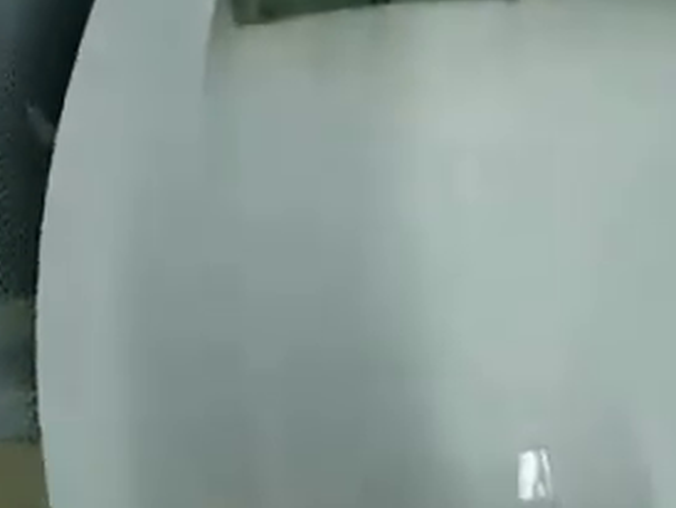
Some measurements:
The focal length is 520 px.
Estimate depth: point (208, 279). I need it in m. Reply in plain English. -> I'd say 0.161 metres.
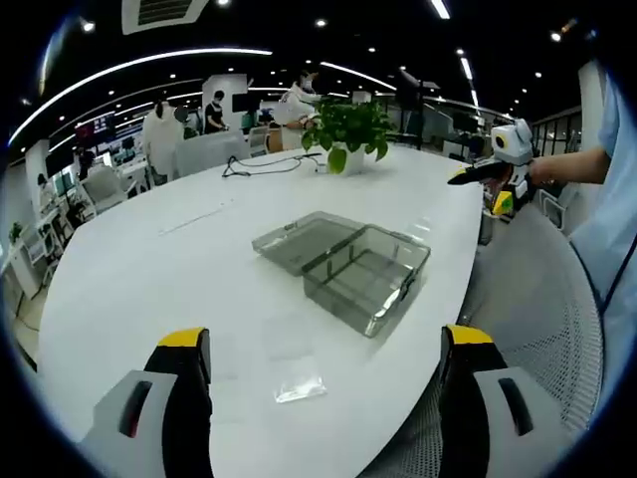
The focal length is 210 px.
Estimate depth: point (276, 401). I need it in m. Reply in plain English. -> I'd say 0.153 metres.
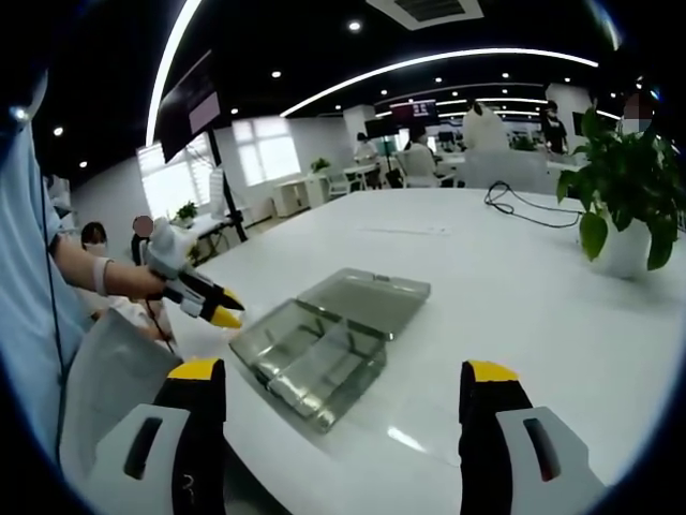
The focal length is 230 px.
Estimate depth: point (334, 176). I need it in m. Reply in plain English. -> I'd say 3.601 metres.
